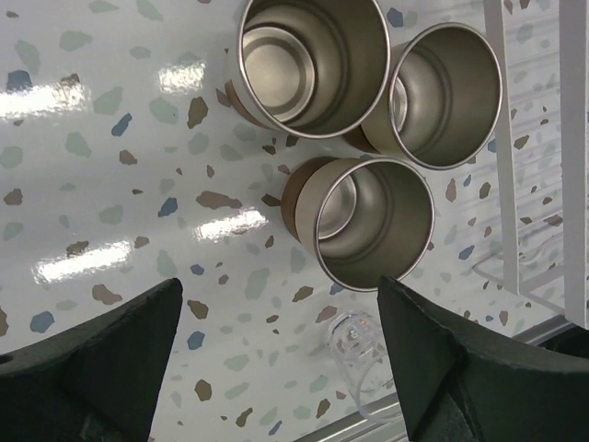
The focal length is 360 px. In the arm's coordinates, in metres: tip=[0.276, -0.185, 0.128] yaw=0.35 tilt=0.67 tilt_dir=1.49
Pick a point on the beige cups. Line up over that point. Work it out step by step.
Beige cups: at (373, 221)
Where the gripper would land: (234, 220)
Offset right in the picture ≈ 0.096 m
Offset up in the picture ≈ -0.001 m
Picture right, in the arm's axes = (cos(yaw), sin(yaw)) = (cos(0.35), sin(0.35)) = (0.939, 0.343)
Picture up, in the arm's axes = (-sin(yaw), cos(yaw)) = (-0.343, 0.939)
Move = offset right × picture right + offset up × picture up = 0.096 × (0.939, 0.343) + (-0.001) × (-0.343, 0.939) = (0.090, 0.032) m
Target = tip + move = (0.276, -0.185) + (0.090, 0.032) = (0.366, -0.153) m
Distance to move = √(0.090² + 0.032²) = 0.096 m
Lined up already (within 0.02 m)? 0.096 ≥ 0.02, so no
